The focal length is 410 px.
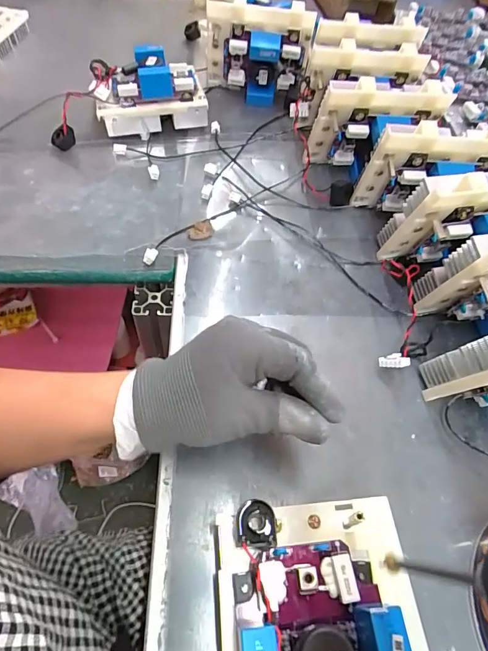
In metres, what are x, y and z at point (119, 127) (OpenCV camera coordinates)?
(-0.148, -0.237, 0.486)

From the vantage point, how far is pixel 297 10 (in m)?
0.462

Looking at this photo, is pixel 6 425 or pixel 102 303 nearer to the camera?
pixel 6 425

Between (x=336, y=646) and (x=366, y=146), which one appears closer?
(x=336, y=646)

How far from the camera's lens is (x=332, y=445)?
31.6 centimetres

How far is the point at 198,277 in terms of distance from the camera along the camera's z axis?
0.388 metres

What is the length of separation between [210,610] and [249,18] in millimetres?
575

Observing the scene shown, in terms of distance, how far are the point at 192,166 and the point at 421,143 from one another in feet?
0.809

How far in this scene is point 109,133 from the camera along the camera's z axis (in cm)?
49.0

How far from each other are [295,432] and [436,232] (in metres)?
0.226

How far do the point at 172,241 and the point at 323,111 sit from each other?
0.200 metres

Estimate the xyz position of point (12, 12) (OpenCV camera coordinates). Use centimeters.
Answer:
(-34.5, -46.6, 60.1)

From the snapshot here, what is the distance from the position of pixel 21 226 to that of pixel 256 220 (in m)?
0.240

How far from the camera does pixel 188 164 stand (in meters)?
0.477

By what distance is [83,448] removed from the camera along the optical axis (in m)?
0.286

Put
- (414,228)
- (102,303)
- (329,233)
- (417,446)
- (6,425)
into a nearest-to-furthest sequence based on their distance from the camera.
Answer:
(6,425), (417,446), (414,228), (329,233), (102,303)

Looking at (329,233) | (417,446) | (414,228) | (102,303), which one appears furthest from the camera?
(102,303)

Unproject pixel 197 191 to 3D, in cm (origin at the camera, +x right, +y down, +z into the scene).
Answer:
(-5.1, -14.9, 45.6)

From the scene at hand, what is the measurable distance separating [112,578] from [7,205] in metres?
0.393

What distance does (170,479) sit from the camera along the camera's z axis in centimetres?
29.7

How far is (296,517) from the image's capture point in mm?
262

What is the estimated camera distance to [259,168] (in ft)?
1.595

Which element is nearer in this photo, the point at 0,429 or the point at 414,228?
the point at 0,429
